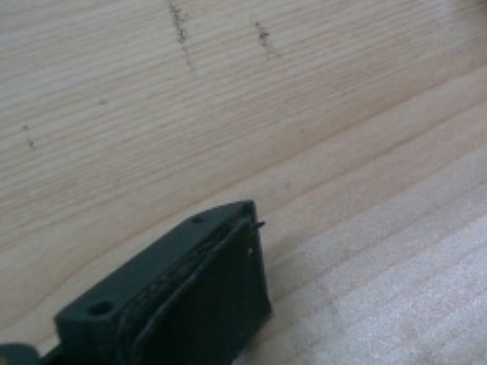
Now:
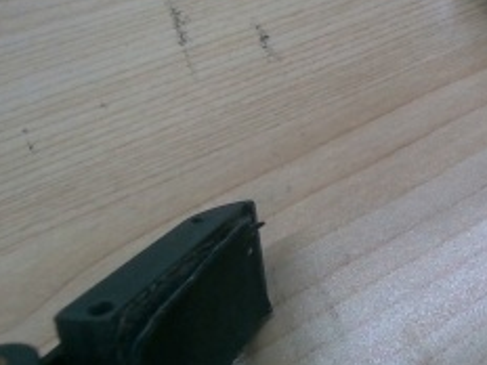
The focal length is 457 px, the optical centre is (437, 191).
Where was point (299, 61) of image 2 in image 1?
[298, 59]
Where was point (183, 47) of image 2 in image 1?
[183, 44]
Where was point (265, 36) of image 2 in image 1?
[265, 34]
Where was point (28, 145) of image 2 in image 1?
[28, 142]
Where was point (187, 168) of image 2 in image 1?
[187, 165]
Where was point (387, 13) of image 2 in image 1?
[386, 11]
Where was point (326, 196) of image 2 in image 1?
[325, 192]
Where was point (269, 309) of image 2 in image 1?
[269, 308]
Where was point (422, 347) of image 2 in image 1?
[421, 341]
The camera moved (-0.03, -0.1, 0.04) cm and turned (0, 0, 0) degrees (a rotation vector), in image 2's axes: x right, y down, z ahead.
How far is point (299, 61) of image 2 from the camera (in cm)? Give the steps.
In image 1: (298, 59)
Lens distortion: small
Corrected for the turn = (298, 59) rotated by (0, 0, 0) degrees = (298, 59)
Parallax in y = 59 - 61 = -2 px, too small to triangulate
Estimated depth ≈ 13.0 cm
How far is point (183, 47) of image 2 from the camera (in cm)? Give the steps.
In image 1: (183, 44)
Lens distortion: small
Corrected for the turn = (183, 44) rotated by (0, 0, 0) degrees = (183, 44)
Parallax in y = 44 - 47 = -3 px, too small to triangulate
Estimated depth ≈ 13.3 cm
